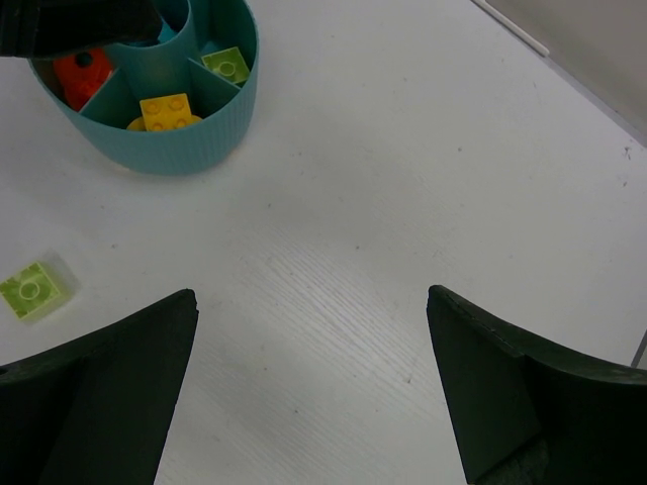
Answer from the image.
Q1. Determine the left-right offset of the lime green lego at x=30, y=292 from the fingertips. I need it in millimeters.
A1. 207 mm left.

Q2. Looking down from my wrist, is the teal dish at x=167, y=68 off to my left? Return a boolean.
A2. True

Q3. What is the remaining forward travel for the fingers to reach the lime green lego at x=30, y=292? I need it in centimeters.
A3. 7.7 cm.

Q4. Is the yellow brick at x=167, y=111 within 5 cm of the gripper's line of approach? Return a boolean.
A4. False

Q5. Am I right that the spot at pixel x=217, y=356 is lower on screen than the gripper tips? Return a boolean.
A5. True.

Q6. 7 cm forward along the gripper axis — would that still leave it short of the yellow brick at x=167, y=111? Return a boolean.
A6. True

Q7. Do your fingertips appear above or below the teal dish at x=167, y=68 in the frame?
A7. Below.

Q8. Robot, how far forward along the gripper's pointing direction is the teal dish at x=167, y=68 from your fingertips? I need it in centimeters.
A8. 17.5 cm.

